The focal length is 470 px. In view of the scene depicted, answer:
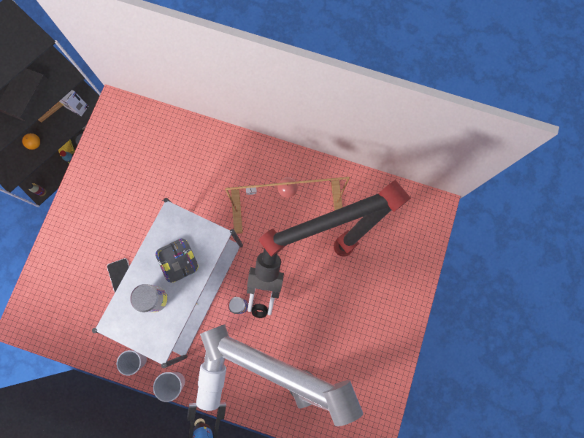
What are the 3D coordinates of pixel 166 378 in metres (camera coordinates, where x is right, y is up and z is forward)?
(-0.412, -0.525, 1.535)

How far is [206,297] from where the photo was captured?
159.3 centimetres

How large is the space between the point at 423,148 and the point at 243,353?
79.6 centimetres

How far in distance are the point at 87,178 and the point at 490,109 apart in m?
1.346

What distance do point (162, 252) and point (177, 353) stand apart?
40.4 centimetres

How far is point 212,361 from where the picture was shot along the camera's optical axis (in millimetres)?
1241

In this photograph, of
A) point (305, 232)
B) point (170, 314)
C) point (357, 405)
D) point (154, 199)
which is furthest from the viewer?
point (154, 199)

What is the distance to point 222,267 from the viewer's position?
161.4 centimetres

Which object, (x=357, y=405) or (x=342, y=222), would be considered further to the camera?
(x=342, y=222)

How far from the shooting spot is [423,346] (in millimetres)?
2381

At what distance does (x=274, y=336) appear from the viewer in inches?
62.34

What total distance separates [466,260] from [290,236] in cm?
155.0

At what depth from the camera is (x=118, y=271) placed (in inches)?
63.46

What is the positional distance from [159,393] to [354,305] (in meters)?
0.692

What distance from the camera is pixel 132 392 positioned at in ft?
7.468

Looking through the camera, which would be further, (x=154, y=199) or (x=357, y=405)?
(x=154, y=199)

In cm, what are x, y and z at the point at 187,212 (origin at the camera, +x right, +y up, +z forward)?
(-30.8, 1.8, 138.2)

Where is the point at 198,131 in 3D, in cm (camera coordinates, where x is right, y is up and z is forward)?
(-34.7, 32.6, 172.8)

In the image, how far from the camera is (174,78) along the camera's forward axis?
1.507 m

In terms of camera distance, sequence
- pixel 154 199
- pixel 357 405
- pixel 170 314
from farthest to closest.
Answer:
pixel 154 199 → pixel 170 314 → pixel 357 405

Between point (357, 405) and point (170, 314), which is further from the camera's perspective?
point (170, 314)

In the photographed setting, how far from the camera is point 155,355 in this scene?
1.299m

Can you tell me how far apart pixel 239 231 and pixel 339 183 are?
1.301 feet
